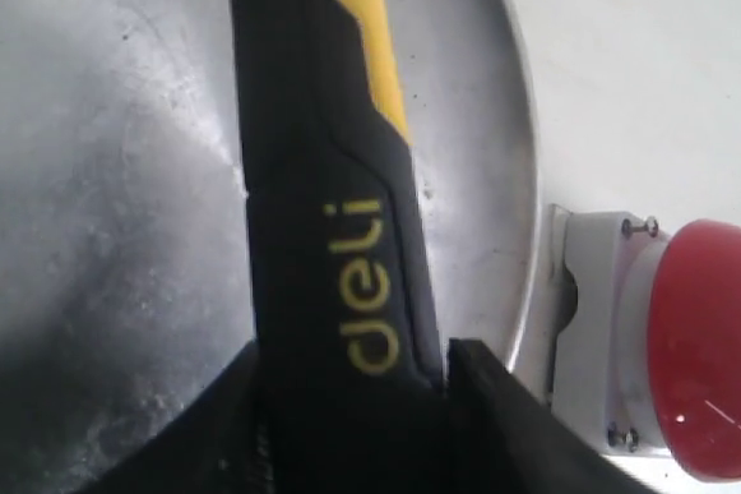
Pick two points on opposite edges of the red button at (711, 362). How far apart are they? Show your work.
Actual span ≈ 8.4 cm
Edges: (711, 222), (711, 479)
Span in pixels = 479 - 222 = 257 px
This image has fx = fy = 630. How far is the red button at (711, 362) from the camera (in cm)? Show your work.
Distance from the camera = focal length × actual span / span in pixels = 630 × 8.4 / 257 = 20.6 cm
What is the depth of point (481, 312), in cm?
18.7
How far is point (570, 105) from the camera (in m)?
0.244
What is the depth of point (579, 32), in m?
0.250
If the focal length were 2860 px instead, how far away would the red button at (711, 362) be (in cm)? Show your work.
Distance from the camera = focal length × actual span / span in pixels = 2860 × 8.4 / 257 = 93.5 cm
